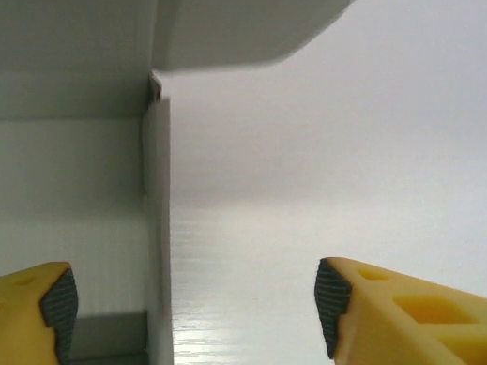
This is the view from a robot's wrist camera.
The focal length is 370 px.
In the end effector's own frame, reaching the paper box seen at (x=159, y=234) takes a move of 16 millimetres to the left, 32 millimetres down and 55 millimetres forward.
